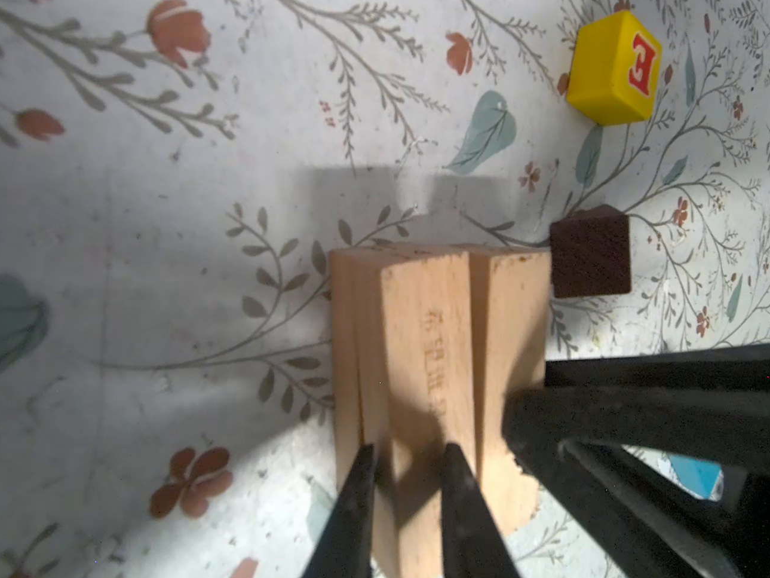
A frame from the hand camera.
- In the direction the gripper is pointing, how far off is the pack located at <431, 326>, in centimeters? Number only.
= 1.3
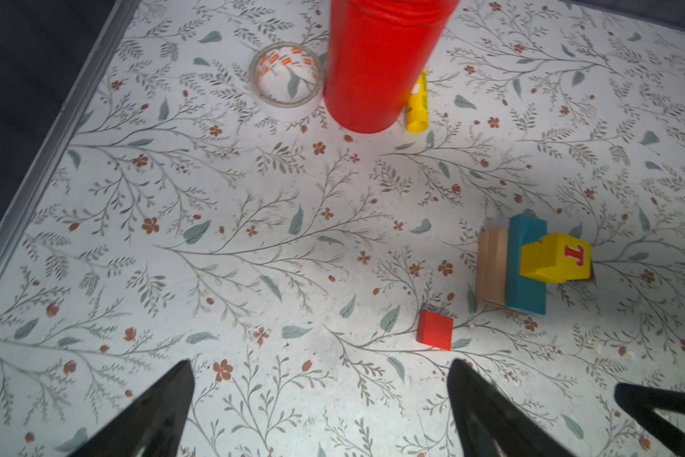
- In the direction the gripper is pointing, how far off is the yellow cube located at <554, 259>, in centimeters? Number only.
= 11.7
